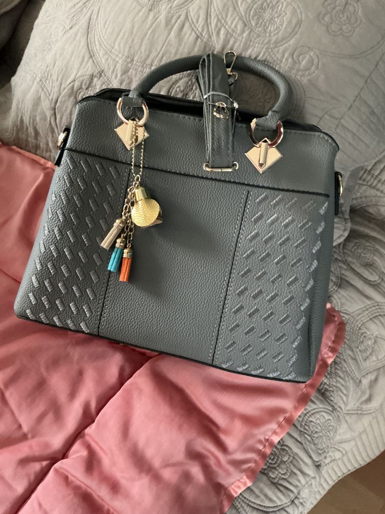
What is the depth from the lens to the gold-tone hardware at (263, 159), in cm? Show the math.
Edge pixels: (253, 166), (275, 147)
Physical span across the view ≈ 3.1 cm
Span in the image = √((275 − 253)² + (166 − 147)²) = 29 px
Focal length ≈ 420 px
Depth = focal length × physical span ÷ span in the image = 420 × 3.1 ÷ 29 = 44.9 cm
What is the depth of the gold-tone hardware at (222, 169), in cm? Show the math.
Edge pixels: (203, 168), (238, 166)
Physical span across the view ≈ 3.8 cm
Span in the image = √((238 − 203)² + (168 − 166)²) = 35 px
Depth = focal length × physical span ÷ span in the image = 420 × 3.8 ÷ 35 = 45.6 cm
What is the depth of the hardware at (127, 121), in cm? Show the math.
Edge pixels: (116, 111), (148, 111)
Physical span across the view ≈ 3.6 cm
Span in the image = 148 − 116 = 32 px
Depth = focal length × physical span ÷ span in the image = 420 × 3.6 ÷ 32 = 47.2 cm
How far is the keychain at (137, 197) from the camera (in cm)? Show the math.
Edge pixels: (143, 125), (110, 272)
Physical span across the view ≈ 16.3 cm
Span in the image = √((143 − 110)² + (272 − 125)²) = 151 px
Depth = focal length × physical span ÷ span in the image = 420 × 16.3 ÷ 151 = 45.3 cm
